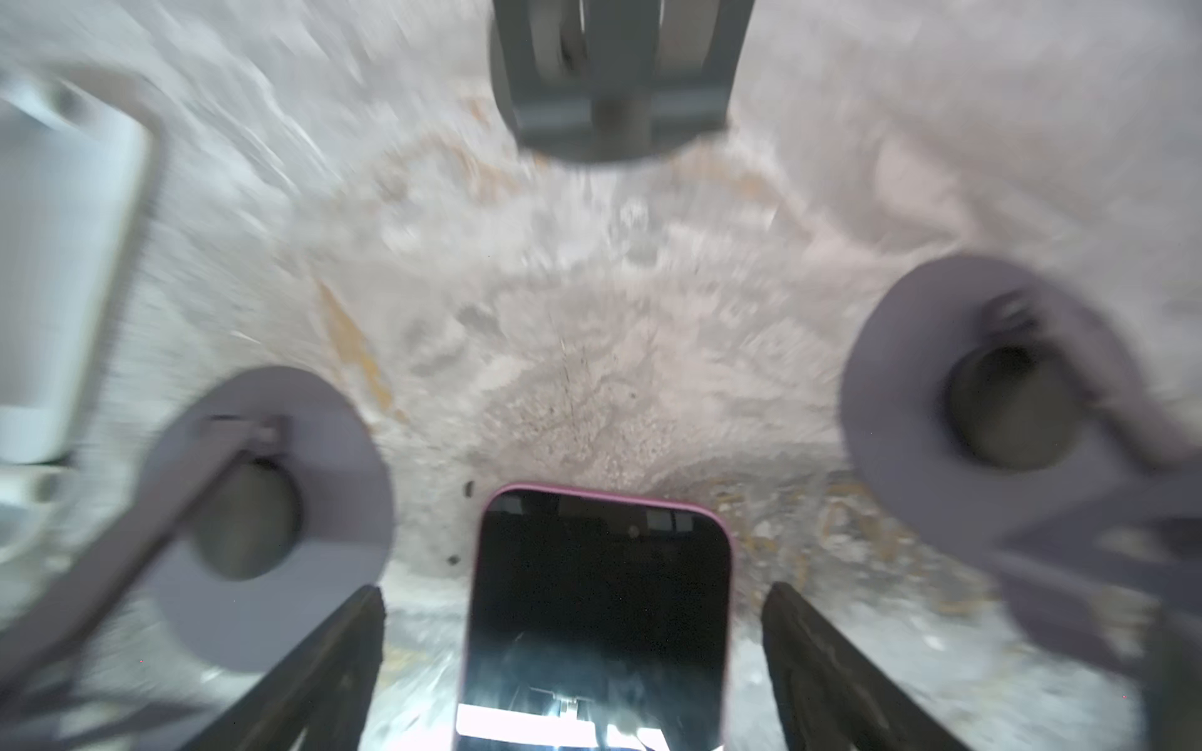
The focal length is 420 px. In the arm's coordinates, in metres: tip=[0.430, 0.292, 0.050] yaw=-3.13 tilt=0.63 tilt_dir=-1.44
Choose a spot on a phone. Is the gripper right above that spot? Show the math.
Phone: pixel (595, 618)
Going straight down, the gripper lands at: (575, 571)
Offset right in the picture ≈ 0.006 m
Offset up in the picture ≈ -0.012 m
Picture right, in the arm's axes = (cos(yaw), sin(yaw)) = (cos(-3.13), sin(-3.13)) = (-1.000, -0.012)
Picture up, in the arm's axes = (-sin(yaw), cos(yaw)) = (0.012, -1.000)
Move = offset right · picture right + offset up · picture up = 0.006 · (-1.000, -0.012) + (-0.012) · (0.012, -1.000) = (-0.006, 0.012) m
Target = tip + move = (0.430, 0.292) + (-0.006, 0.012) = (0.424, 0.304) m
Length of the move = √((-0.006)² + 0.012²) = 0.013 m
Lined up (within 0.02 m)? 0.013 < 0.02, so yes
